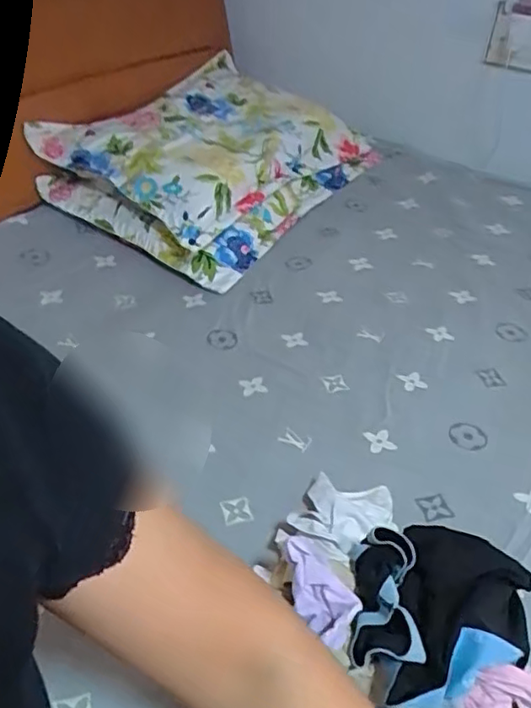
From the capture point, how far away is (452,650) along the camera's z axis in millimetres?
550

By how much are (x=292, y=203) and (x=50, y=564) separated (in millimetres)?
1277

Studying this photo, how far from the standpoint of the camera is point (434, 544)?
0.637m

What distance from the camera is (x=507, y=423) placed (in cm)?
88.0

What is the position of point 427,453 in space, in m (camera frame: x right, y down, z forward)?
(0.232, 0.142, 0.849)

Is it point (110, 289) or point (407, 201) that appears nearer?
point (110, 289)

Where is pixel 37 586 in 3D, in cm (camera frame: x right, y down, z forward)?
(-9.2, 9.3, 24.2)

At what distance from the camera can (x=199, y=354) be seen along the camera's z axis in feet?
3.464

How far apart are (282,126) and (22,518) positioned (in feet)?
4.743

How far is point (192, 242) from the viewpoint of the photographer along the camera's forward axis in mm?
1151

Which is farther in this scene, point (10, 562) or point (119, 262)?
point (119, 262)

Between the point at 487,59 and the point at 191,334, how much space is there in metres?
1.138

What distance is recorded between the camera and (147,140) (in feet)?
4.313

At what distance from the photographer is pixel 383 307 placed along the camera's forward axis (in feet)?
3.747

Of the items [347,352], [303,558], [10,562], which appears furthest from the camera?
[347,352]

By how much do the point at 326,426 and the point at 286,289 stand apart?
384mm

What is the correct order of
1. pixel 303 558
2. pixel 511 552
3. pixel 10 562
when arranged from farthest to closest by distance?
pixel 511 552, pixel 303 558, pixel 10 562

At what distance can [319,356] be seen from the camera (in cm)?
102.2

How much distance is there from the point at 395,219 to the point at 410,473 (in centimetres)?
79.3

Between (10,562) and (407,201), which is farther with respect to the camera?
(407,201)

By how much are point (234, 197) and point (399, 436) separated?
2.242 ft

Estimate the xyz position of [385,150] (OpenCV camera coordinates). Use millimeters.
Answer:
(344, -581, 1718)

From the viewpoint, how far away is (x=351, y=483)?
31.38 inches
